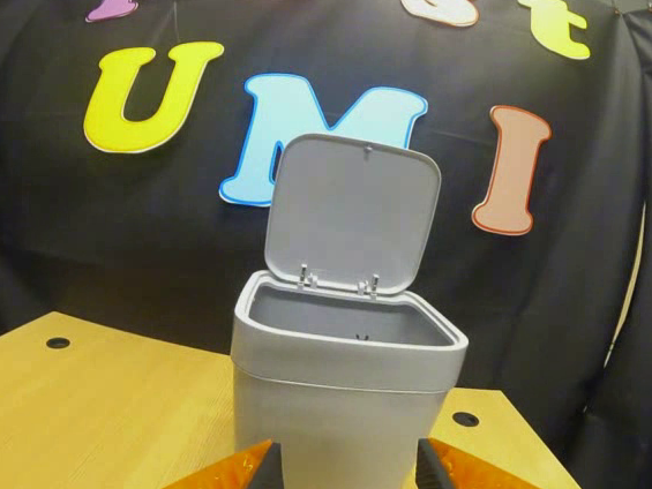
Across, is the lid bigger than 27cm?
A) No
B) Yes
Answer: A)
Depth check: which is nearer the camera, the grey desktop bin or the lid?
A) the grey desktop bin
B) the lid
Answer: A)
